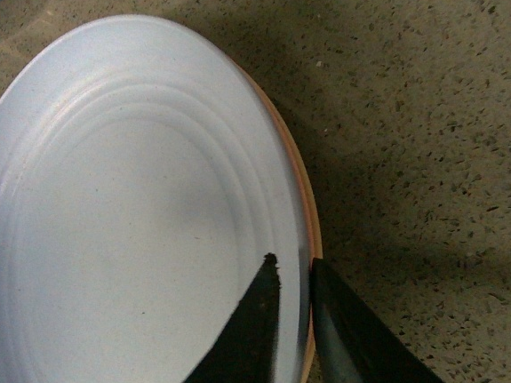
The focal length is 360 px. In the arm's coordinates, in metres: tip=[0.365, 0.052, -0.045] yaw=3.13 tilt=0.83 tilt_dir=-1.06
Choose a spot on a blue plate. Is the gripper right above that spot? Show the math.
Blue plate: at (124, 230)
Where the gripper would land: (284, 269)
Offset right in the image ≈ -0.092 m
Offset up in the image ≈ 0.013 m
Image right, in the arm's axes = (cos(yaw), sin(yaw)) = (cos(3.13), sin(3.13)) = (-1.000, 0.012)
Image up, in the arm's axes = (-sin(yaw), cos(yaw)) = (-0.012, -1.000)
Move = offset right · image right + offset up · image up = -0.092 · (-1.000, 0.012) + 0.013 · (-0.012, -1.000) = (0.092, -0.014) m
Goal = tip + move = (0.365, 0.052) + (0.092, -0.014) = (0.457, 0.038) m
Distance to move = √(0.092² + (-0.014)²) = 0.093 m
Lined up (within 0.02 m)? 0.093 ≥ 0.02, so no
